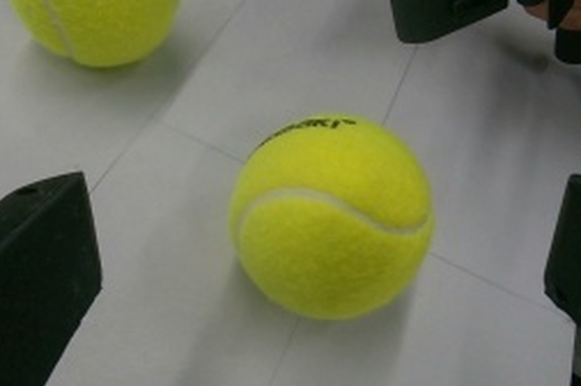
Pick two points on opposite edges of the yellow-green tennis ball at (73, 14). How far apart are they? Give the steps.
True span ≈ 5.7 cm
Endpoints: (19, 14), (173, 14)
Span in pixels = 173 − 19 = 154 px
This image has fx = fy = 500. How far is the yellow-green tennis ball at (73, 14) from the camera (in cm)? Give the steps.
Distance from the camera = focal length × true span / span in pixels = 500 × 5.7 / 154 = 18.5 cm
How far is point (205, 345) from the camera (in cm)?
17.2
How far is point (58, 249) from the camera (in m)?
0.073
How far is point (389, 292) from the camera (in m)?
0.151
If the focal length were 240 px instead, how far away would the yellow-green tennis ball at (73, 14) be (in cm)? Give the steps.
Distance from the camera = focal length × true span / span in pixels = 240 × 5.7 / 154 = 8.9 cm
